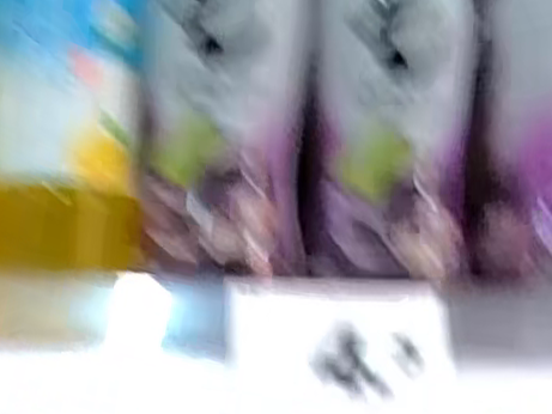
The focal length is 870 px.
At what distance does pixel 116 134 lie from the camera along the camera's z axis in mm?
346

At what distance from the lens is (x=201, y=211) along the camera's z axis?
0.336m

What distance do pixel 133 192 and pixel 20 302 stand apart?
6.2 centimetres

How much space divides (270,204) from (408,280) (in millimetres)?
62

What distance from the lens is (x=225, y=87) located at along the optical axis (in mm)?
345

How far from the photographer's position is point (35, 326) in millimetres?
333

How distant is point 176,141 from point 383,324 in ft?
0.356

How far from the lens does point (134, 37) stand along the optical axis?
0.357m

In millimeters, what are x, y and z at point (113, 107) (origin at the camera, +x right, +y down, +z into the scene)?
(-65, -40, 343)

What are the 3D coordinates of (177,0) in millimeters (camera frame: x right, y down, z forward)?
(-40, -84, 353)

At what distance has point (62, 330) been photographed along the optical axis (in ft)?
1.092

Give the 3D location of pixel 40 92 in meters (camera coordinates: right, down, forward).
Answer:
(-0.092, -0.045, 0.338)

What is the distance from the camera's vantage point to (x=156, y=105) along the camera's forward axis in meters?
0.351

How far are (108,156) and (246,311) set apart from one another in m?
0.082

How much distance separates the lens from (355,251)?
1.149 feet

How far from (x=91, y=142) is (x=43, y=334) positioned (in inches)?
3.04

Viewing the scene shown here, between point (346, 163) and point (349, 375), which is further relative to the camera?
point (346, 163)

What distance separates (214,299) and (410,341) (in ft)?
0.247

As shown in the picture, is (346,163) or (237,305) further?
(346,163)

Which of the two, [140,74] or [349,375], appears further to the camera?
[140,74]

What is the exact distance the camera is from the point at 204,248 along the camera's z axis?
0.332m
